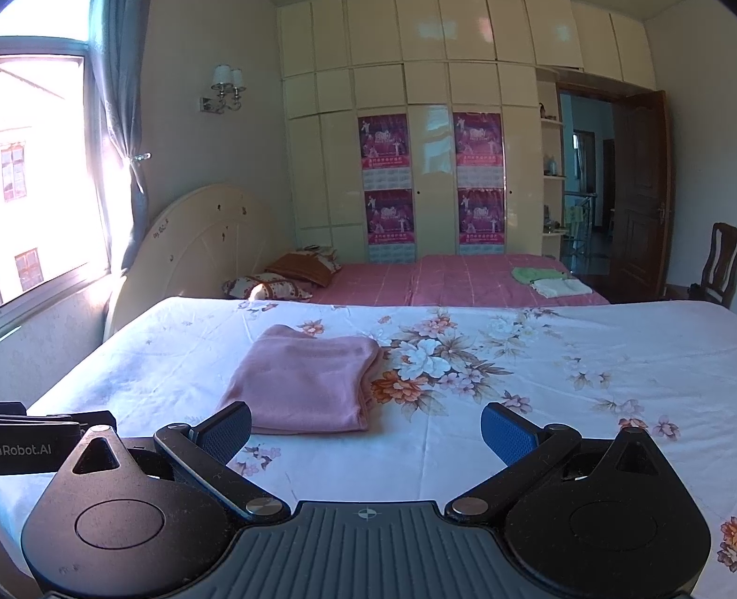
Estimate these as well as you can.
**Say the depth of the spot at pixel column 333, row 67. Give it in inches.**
The spot at pixel column 333, row 67 sits about 94.8 in away.

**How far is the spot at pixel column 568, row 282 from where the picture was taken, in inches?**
Around 64.1 in.

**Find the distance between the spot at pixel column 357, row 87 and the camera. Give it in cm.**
Looks like 246.2 cm.

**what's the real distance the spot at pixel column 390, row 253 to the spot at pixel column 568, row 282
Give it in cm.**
My estimate is 158.9 cm.

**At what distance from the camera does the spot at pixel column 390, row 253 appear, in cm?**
The camera is 293.1 cm from the spot at pixel column 390, row 253.

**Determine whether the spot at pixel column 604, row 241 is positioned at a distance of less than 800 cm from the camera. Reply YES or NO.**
YES

